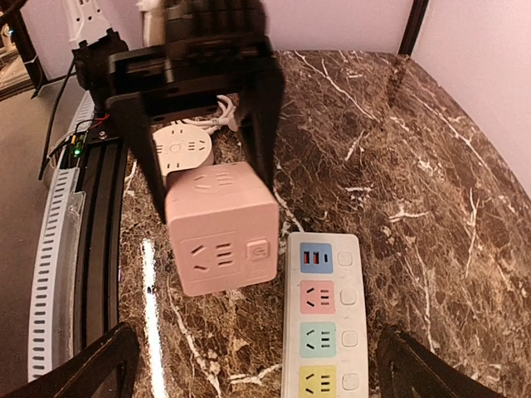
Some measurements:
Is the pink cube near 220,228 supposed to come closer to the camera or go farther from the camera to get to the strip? farther
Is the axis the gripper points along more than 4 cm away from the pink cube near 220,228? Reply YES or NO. NO
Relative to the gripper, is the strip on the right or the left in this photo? right
